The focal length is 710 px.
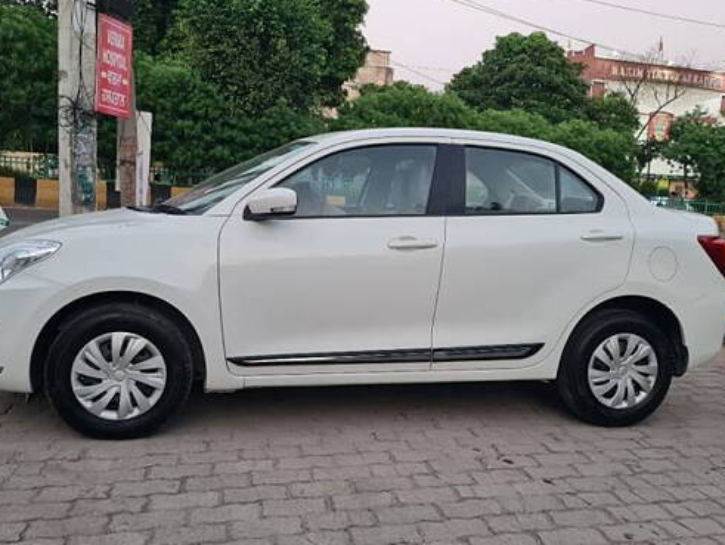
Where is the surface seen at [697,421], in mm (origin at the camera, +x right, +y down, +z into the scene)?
(2044, 910, 4371)

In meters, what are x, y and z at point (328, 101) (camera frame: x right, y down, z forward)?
(-1.05, -5.26, 21.70)

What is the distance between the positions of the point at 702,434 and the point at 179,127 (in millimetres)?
14668

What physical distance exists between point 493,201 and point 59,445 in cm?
263

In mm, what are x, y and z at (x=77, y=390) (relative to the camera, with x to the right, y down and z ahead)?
(-1402, 581, 3442)

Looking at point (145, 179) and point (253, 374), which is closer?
point (253, 374)

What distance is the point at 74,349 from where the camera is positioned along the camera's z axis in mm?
3400

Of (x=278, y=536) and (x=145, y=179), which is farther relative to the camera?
(x=145, y=179)

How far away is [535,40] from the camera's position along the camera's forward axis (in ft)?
104

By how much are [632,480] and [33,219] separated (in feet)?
45.6

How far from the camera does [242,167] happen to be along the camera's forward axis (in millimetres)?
4214

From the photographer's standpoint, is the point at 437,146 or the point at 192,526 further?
the point at 437,146

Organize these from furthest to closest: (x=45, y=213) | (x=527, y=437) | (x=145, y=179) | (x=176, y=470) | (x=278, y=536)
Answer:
(x=45, y=213) > (x=145, y=179) > (x=527, y=437) > (x=176, y=470) > (x=278, y=536)

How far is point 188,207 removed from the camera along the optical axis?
3840mm

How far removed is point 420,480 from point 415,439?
1.67 ft

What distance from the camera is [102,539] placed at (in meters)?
2.64

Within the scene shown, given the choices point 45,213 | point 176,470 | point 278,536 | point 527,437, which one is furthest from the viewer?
point 45,213

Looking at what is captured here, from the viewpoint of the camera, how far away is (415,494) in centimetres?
315

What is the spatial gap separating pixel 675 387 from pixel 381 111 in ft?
46.6

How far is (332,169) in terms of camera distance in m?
3.89

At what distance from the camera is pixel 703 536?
292 centimetres

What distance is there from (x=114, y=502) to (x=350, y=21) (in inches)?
869

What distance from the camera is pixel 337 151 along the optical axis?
3.89 m
